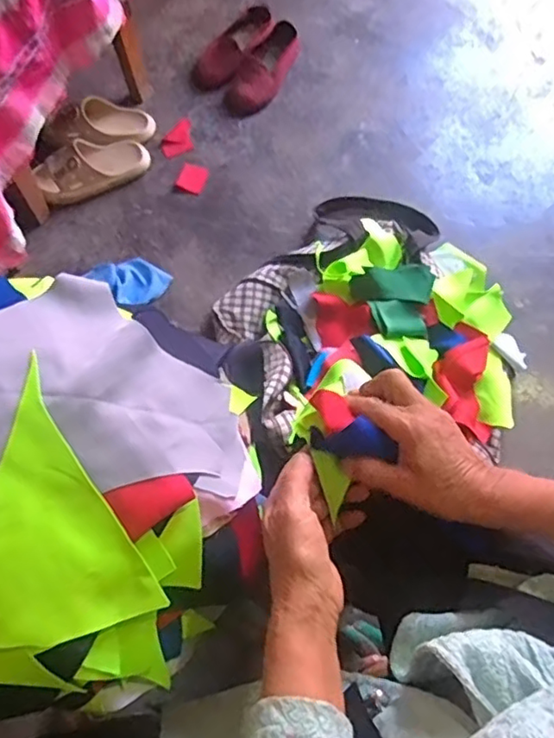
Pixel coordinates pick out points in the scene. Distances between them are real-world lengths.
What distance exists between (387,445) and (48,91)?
0.697m

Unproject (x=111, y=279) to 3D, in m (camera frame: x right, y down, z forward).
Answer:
(-0.287, -0.156, 1.043)

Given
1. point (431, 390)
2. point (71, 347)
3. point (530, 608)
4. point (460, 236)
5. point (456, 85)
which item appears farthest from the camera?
point (456, 85)

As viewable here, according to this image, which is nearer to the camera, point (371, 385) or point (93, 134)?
point (371, 385)

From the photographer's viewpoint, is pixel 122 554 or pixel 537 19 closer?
pixel 122 554

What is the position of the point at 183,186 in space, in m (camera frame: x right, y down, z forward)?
(-0.176, -0.343, 1.131)

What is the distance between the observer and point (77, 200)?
3.610 feet

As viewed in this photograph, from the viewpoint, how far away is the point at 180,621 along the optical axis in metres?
0.467

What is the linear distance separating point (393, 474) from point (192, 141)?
0.947m

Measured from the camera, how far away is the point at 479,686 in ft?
1.166

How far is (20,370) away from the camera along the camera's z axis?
0.450 m

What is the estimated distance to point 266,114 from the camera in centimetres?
121.8

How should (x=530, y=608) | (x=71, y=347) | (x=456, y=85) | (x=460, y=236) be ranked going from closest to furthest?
(x=530, y=608) < (x=71, y=347) < (x=460, y=236) < (x=456, y=85)

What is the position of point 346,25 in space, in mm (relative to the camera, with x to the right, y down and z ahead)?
(150, -742, 1303)

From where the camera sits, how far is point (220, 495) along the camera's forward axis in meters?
0.457

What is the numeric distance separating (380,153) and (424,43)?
343 millimetres

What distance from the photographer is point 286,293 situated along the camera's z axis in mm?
985

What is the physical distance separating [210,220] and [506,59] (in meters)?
0.759

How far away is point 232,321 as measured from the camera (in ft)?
3.148

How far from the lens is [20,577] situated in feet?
1.318

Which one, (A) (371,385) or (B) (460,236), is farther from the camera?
(B) (460,236)

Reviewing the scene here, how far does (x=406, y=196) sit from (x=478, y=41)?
18.31 inches

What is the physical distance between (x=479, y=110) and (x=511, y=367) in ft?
1.971
